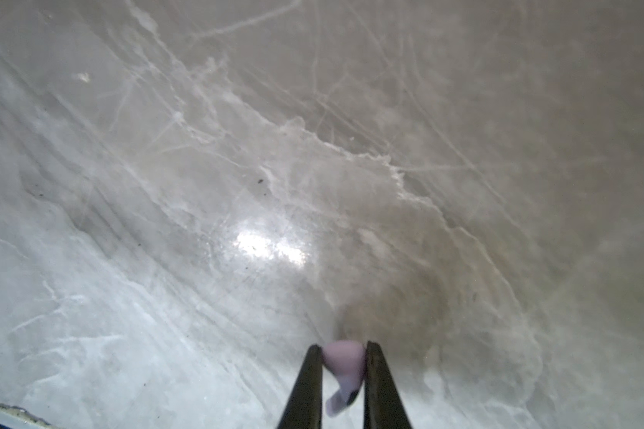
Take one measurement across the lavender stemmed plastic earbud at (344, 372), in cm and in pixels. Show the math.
Real size ≈ 2.4 cm
Edges: (343, 340), (347, 406)
Size in the image = √((347 − 343)² + (406 − 340)²) = 66 px
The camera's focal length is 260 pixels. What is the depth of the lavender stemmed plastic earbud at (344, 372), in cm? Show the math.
Depth = focal length × real size ÷ size in the image = 260 × 2.4 ÷ 66 = 9.5 cm
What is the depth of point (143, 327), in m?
0.12
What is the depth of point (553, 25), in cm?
8.1
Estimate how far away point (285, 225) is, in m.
0.10
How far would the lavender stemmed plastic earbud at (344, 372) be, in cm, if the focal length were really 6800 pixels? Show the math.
Depth = focal length × real size ÷ size in the image = 6800 × 2.4 ÷ 66 = 247.3 cm
